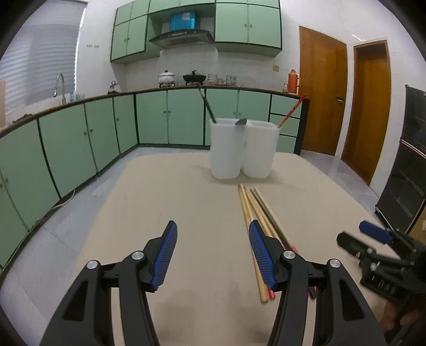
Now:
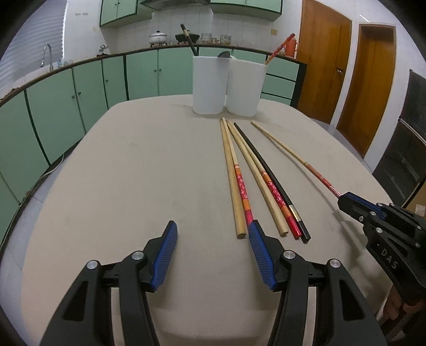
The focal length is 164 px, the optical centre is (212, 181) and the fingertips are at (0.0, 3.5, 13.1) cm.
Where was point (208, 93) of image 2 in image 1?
[226, 160]
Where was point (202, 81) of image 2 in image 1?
[221, 148]
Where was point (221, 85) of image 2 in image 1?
[238, 150]
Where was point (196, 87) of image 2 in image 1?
[214, 151]
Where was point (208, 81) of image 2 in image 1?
[226, 148]
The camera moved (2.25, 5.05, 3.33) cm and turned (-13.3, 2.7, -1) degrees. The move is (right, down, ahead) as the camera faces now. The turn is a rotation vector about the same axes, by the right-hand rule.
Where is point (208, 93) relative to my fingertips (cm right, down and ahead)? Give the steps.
In image 1: (226, 160)
Lens distortion: too large to triangulate
Depth by eye ≈ 28.8 cm
Right of the camera ≈ -1.0 cm
Down from the camera ≈ -17.1 cm
Offset = (right, down, depth) - fingertips = (-1.0, -17.1, 28.8) - (0.0, 3.5, 13.1) = (-1.0, -20.6, 15.7) cm
Between the fingers? no
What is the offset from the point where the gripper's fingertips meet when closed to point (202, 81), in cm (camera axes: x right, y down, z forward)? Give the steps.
In image 1: (221, 148)
Lens distortion: too large to triangulate
Depth by eye ≈ 26.9 cm
Right of the camera ≈ -1.9 cm
Down from the camera ≈ -18.9 cm
Offset = (right, down, depth) - fingertips = (-1.9, -18.9, 26.9) - (0.0, 3.5, 13.1) = (-1.9, -22.4, 13.8) cm
Between the fingers? no
